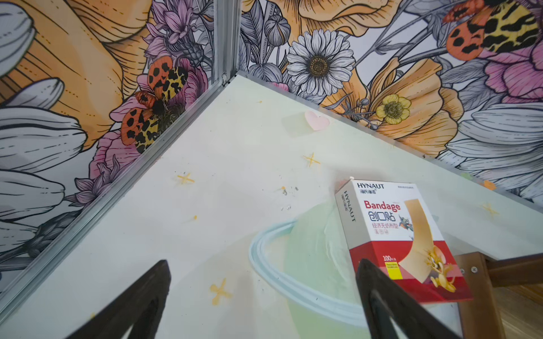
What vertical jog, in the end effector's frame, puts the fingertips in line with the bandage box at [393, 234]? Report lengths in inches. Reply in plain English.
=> The up/down offset of the bandage box at [393, 234] from the tool axis, in the tool frame, is 3 in down.
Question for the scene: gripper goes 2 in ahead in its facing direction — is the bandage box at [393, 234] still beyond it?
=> Yes.
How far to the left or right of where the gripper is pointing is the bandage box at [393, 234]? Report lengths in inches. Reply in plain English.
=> In the left-right direction, the bandage box at [393, 234] is displaced from the claw by 6 in right.
